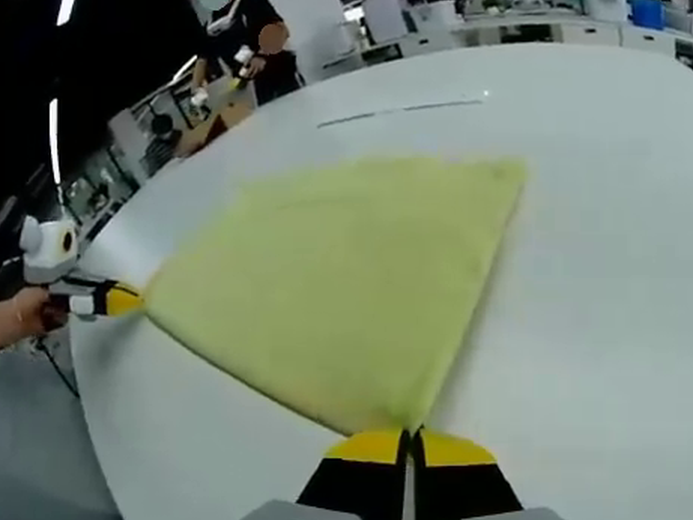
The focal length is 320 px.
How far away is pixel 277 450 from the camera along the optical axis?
136 mm

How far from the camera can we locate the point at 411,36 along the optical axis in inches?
73.94

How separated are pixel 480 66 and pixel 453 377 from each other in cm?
64.9

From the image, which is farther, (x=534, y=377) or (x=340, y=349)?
(x=340, y=349)

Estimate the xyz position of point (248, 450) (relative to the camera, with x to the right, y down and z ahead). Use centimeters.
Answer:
(-5.6, 9.8, 14.3)

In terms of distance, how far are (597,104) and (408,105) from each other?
276 mm

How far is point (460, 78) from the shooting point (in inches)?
19.24

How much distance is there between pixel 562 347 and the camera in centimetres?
11.2

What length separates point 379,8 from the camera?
6.060ft

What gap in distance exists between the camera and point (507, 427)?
3.98 inches

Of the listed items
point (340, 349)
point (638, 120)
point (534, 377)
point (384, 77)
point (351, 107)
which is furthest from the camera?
point (384, 77)

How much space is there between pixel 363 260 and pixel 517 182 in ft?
0.422

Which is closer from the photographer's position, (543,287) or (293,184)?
(543,287)

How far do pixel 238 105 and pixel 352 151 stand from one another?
43.03 inches

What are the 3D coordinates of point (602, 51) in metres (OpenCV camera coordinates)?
(0.571, -0.531, 0.456)

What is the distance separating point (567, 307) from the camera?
0.409ft

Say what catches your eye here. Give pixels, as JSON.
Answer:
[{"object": "person", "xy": [232, 29]}]

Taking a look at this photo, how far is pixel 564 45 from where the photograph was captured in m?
0.553
